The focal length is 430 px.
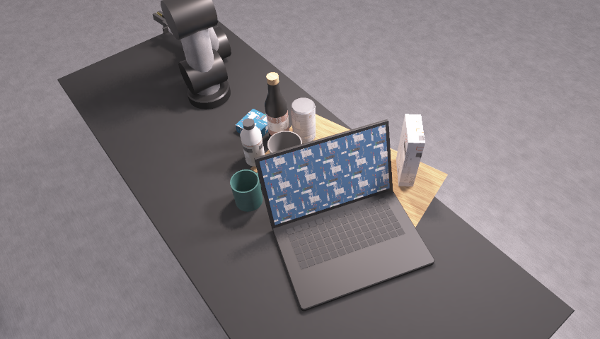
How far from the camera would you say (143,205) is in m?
1.123

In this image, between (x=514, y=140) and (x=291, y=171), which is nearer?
(x=291, y=171)

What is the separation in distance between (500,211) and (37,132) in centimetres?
258.0

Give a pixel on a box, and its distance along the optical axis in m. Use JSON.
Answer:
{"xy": [410, 150], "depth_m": 1.010}

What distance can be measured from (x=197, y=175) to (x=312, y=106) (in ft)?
1.197

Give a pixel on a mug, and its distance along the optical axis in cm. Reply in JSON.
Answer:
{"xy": [245, 184], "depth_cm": 111.7}

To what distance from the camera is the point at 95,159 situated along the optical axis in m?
2.366

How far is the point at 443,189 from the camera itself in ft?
7.020

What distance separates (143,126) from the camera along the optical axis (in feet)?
4.279

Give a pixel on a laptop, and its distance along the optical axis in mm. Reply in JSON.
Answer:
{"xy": [339, 215], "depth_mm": 1062}

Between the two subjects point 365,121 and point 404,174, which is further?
point 365,121

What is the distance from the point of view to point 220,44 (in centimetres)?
139.3

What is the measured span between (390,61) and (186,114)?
1.811m

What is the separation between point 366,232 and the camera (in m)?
1.028

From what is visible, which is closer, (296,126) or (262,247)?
(262,247)

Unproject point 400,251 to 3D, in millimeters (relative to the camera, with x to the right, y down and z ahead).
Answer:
(232, 191, 994)

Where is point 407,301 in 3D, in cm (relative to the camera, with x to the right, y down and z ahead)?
(23.5, 28.8, 93.3)

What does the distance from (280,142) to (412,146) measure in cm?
34.3

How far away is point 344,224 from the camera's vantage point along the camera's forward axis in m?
1.044

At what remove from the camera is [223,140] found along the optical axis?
1253 mm

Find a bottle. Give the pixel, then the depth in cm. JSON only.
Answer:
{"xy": [276, 106], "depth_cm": 111.4}
